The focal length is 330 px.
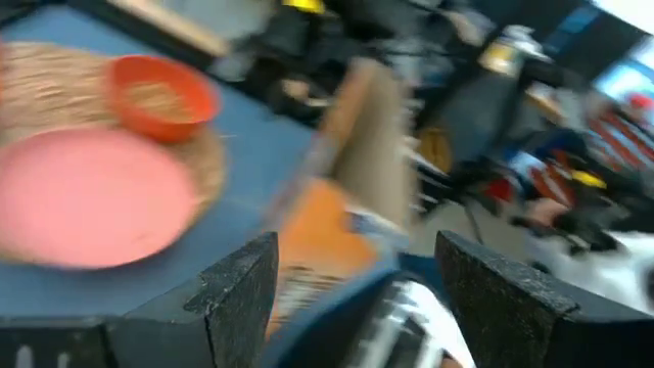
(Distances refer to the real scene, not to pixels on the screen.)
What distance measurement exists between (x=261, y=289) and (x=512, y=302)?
0.192ft

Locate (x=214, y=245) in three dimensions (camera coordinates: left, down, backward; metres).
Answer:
(0.158, 0.080, -0.451)

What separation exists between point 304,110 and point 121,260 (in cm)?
50.8

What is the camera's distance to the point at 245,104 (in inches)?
27.11

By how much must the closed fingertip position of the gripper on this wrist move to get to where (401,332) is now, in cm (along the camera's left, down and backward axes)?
(-5.5, 11.3, -19.0)

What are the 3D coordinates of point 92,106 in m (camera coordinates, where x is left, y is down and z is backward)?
(0.339, -0.115, -0.466)

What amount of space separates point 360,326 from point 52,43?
1.972ft

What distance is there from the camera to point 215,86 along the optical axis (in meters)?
0.67

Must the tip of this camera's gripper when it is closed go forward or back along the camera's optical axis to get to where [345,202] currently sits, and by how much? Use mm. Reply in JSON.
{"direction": "forward", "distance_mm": 70}

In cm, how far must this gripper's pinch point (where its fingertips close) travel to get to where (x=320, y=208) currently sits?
7.1

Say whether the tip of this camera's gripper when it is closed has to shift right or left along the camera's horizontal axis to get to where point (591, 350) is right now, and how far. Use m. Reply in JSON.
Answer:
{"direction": "right", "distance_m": 0.030}

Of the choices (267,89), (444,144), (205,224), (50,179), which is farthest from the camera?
(444,144)

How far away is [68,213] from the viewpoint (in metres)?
0.36

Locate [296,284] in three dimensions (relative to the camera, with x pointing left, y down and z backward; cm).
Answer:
(2.1, 6.3, -21.3)

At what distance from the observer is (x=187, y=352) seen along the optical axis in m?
0.05

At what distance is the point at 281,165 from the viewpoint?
63.2 cm

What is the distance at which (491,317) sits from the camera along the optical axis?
0.248 ft

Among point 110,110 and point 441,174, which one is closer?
point 110,110

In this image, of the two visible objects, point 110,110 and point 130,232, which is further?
point 110,110

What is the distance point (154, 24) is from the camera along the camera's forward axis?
0.66 m

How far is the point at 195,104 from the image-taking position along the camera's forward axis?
52.4 cm

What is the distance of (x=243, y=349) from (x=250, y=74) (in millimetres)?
726

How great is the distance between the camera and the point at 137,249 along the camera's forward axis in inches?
14.34

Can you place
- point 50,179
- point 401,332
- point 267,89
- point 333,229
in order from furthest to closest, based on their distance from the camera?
point 267,89, point 50,179, point 401,332, point 333,229

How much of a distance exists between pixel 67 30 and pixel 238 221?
1.417 feet

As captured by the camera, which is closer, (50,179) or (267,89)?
(50,179)

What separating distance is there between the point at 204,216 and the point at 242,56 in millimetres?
422
